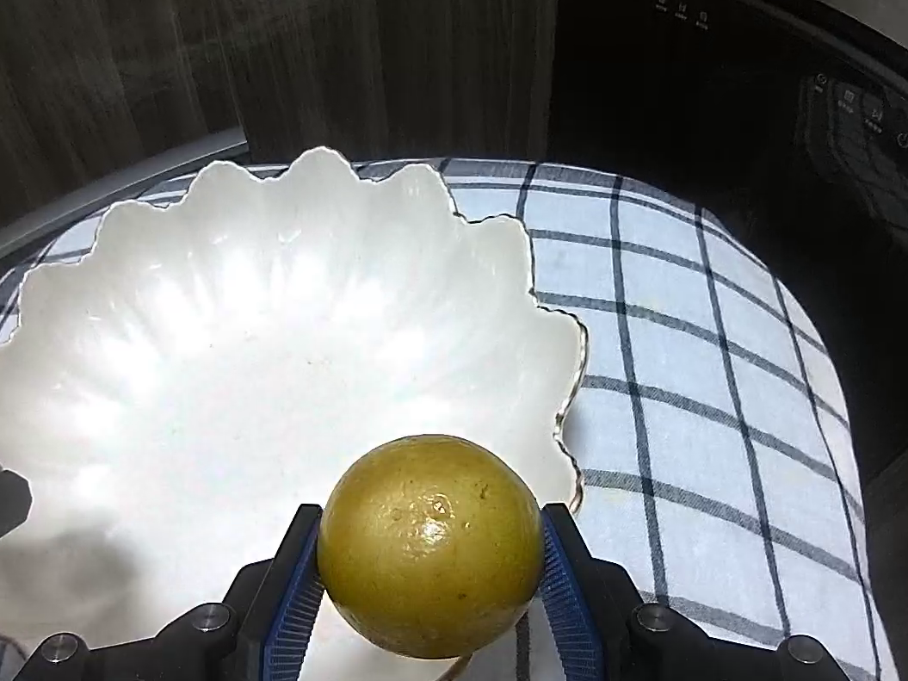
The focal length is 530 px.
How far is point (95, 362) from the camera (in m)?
0.248
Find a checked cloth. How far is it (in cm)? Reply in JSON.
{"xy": [707, 424], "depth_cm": 23.0}
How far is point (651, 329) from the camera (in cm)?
26.8
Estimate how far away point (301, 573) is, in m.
0.087
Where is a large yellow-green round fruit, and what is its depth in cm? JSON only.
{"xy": [430, 532], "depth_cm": 8.7}
